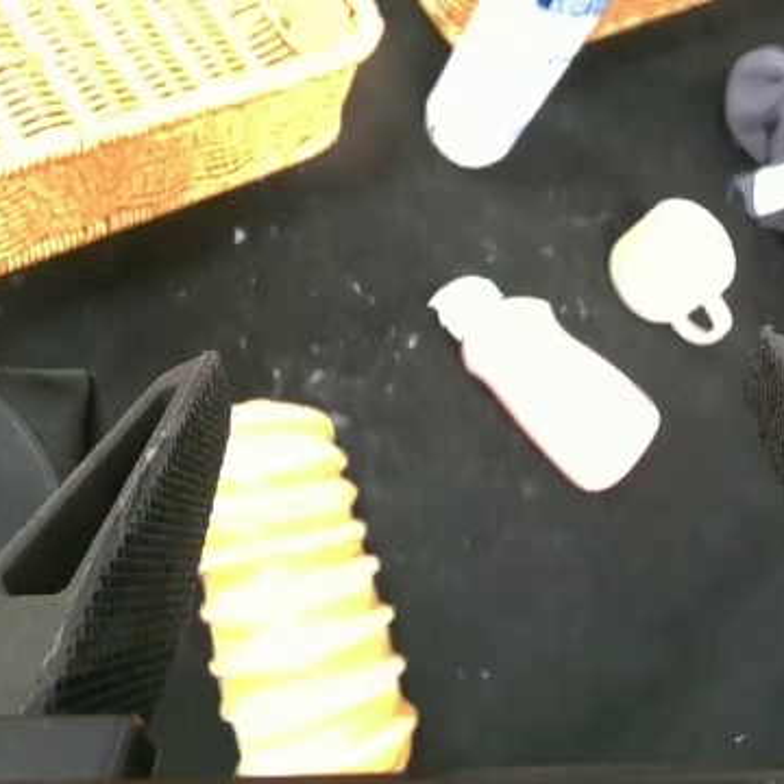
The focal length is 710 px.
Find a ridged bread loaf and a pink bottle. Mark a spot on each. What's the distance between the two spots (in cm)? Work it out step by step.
Ridged bread loaf: pixel (301, 589), depth ≈ 23.8 cm
Pink bottle: pixel (558, 401), depth ≈ 31.6 cm
Difference in the image plane ≈ 11.9 cm
Depth difference = 31.6 - 23.8 = 7.8 cm
Straight-line distance = √(difference in the image plane² + depth difference²) = √(11.9² + 7.8²) = 14.2 cm
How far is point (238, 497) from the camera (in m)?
0.24
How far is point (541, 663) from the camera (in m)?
0.30
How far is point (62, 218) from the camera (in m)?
0.27
